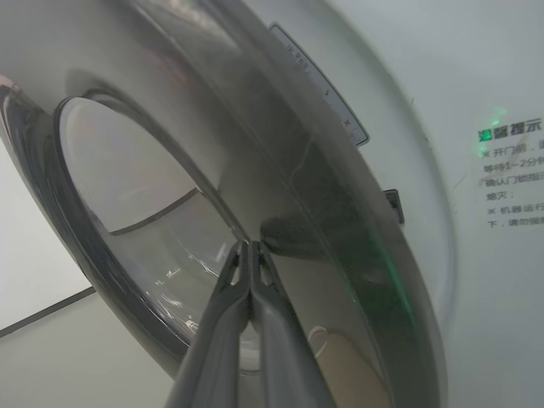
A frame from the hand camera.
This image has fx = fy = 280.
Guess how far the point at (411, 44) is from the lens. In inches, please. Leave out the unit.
3.8
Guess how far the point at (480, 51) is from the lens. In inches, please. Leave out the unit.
3.5
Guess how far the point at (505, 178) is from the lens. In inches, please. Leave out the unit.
4.0
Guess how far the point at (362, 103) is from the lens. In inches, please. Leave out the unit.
4.9
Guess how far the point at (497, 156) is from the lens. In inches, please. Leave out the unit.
4.0
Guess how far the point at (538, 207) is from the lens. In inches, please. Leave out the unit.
4.0
